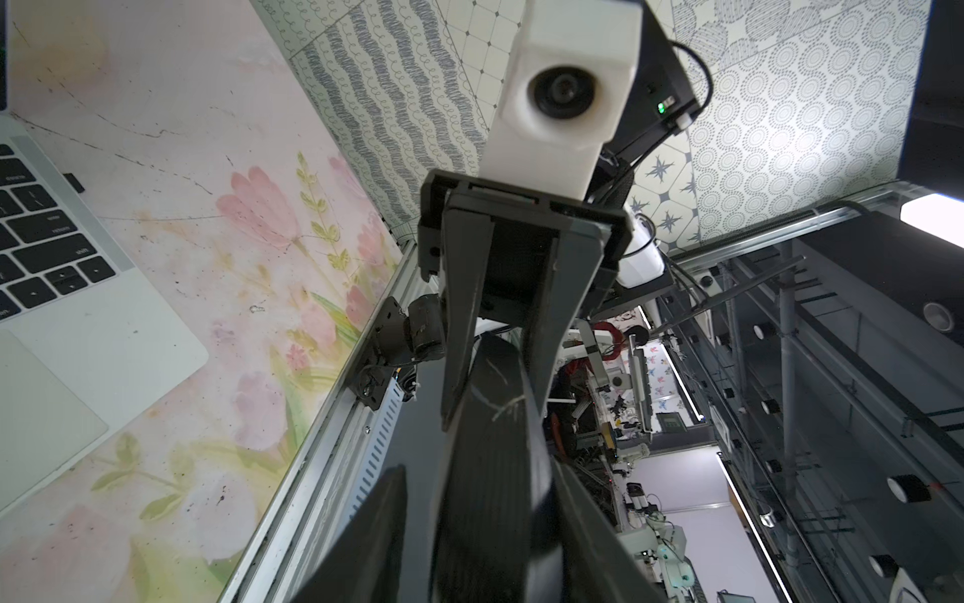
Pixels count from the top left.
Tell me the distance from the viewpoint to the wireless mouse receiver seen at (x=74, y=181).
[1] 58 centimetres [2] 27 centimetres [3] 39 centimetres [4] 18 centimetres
2
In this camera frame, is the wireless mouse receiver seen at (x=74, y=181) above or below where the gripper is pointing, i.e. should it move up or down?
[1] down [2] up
2
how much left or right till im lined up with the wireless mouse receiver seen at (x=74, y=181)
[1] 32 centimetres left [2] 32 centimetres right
1
